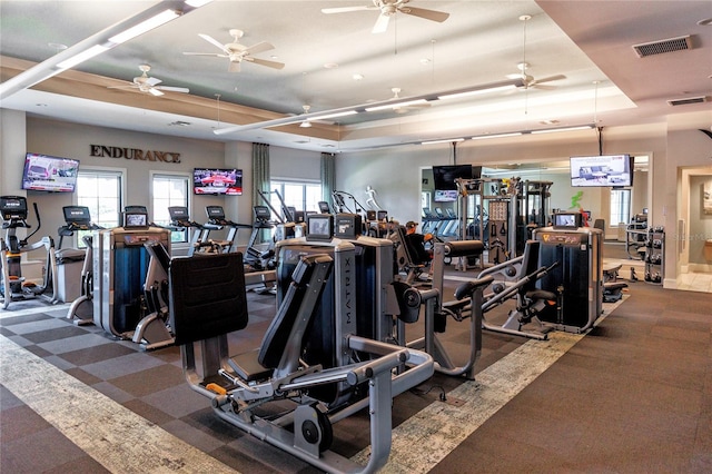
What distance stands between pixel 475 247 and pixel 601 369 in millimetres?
1477

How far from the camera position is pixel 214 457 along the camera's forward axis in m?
2.53

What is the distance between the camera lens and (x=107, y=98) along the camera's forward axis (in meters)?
7.33

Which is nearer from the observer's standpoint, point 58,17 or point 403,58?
point 58,17

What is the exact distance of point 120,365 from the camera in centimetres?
401

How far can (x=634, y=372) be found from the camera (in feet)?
12.7

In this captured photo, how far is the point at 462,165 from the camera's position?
11.1m

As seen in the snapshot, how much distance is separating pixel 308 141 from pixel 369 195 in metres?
2.56

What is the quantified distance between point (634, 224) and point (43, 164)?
11.5 m

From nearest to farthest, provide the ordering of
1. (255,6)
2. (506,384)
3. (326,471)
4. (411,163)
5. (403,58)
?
(326,471) < (506,384) < (255,6) < (403,58) < (411,163)

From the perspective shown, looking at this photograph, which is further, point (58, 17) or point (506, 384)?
point (58, 17)

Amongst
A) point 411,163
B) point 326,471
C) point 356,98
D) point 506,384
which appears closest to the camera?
point 326,471

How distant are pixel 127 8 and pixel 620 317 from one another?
6.74 meters

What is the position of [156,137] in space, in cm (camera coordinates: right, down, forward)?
(-438, -219, 1011)

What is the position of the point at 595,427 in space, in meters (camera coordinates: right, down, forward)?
(1.50, 1.19, 2.88)

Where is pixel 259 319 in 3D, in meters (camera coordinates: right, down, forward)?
(-1.20, 1.03, 5.75)

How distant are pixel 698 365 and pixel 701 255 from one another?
7.41 m

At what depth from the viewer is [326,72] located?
23.7 feet

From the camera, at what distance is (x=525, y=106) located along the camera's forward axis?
8875 millimetres

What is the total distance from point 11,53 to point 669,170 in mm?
10527

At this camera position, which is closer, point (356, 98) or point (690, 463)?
point (690, 463)

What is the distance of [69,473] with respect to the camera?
238 cm

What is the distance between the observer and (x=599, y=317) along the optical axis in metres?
5.73
